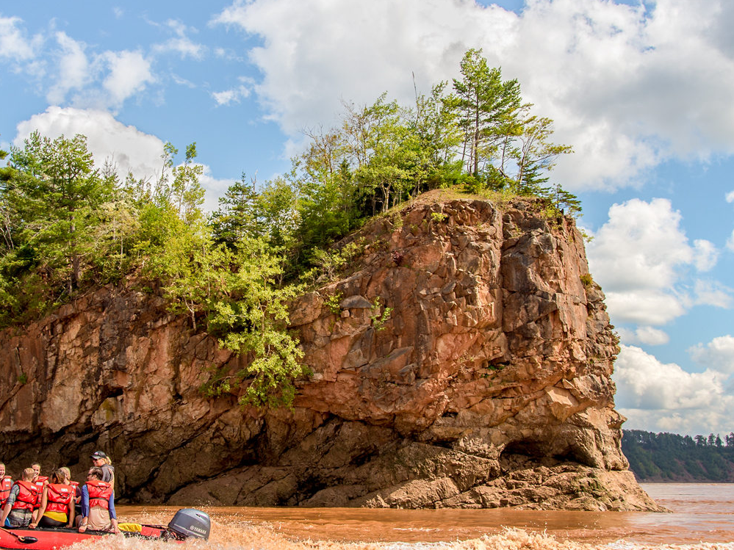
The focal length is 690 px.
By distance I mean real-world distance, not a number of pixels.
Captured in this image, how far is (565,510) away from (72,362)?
18636 mm

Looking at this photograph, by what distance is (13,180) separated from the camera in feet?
104

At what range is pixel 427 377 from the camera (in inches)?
935

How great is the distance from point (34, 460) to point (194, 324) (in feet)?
28.6

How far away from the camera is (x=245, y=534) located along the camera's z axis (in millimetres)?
14340

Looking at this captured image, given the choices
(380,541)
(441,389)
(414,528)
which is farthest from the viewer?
(441,389)

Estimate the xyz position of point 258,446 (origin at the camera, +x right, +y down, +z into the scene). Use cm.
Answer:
(-411, 642, 2538)

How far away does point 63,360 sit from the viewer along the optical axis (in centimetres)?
2611

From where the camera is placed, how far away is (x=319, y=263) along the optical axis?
26.4 metres

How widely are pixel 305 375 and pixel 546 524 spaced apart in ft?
31.4

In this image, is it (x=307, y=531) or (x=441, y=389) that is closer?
(x=307, y=531)

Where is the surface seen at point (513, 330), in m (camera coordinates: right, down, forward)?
(5.05, 1.98, 24.83)

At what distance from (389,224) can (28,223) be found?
1616 centimetres

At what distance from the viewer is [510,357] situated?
969 inches

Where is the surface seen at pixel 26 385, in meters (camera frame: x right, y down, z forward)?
(-13.72, 4.45, 26.40)

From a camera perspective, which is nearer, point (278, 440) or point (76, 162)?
point (278, 440)

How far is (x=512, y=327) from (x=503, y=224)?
3.95 m

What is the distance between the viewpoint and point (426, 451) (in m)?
23.9

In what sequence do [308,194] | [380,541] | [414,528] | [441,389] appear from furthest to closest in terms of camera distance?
[308,194] > [441,389] > [414,528] > [380,541]

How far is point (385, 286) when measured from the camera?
2482 cm

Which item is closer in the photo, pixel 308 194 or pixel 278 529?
pixel 278 529

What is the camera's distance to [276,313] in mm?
24516

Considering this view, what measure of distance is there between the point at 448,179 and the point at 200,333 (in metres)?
12.0
